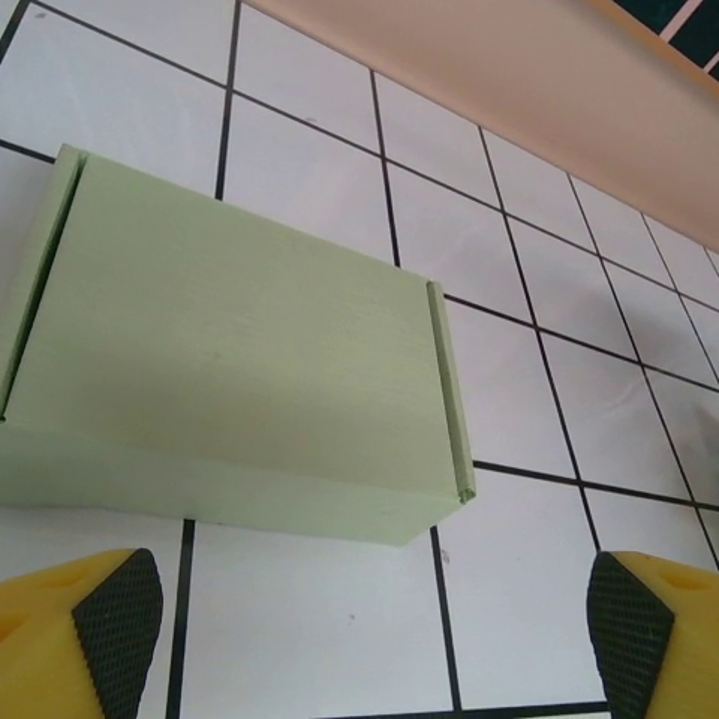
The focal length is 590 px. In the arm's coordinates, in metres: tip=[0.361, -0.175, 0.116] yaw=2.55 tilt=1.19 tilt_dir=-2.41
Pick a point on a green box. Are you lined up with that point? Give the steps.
Green box: pixel (196, 360)
Spot straight below the gripper: (172, 681)
Gap right in the image ≈ -0.021 m, after correcting for the viewing angle (in raw pixels, the point is right of the landing spot)
Gap up in the image ≈ 0.078 m
Image right, in the arm's axes = (cos(yaw), sin(yaw)) = (cos(2.55), sin(2.55)) = (-0.830, 0.558)
Image up, in the arm's axes = (-sin(yaw), cos(yaw)) = (-0.558, -0.830)
Move = gap right * image right + gap up * image up = -0.021 * (-0.830, 0.558) + 0.078 * (-0.558, -0.830) = (-0.026, -0.076) m
Goal = tip + move = (0.361, -0.175) + (-0.026, -0.076) = (0.335, -0.251) m
Distance to move = sqrt((-0.026)^2 + (-0.076)^2) = 0.080 m
Lined up (within 0.02 m)? 0.080 >= 0.02, so no
